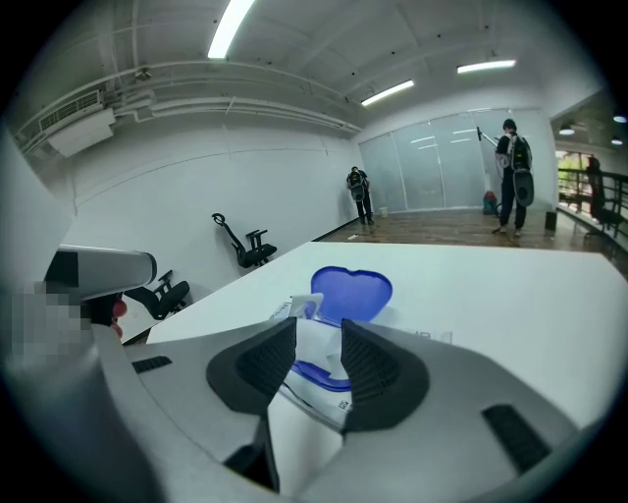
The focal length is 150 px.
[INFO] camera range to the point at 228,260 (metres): 2.07
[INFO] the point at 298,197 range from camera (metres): 2.87
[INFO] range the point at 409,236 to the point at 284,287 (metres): 2.43
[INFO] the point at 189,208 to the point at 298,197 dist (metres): 1.92
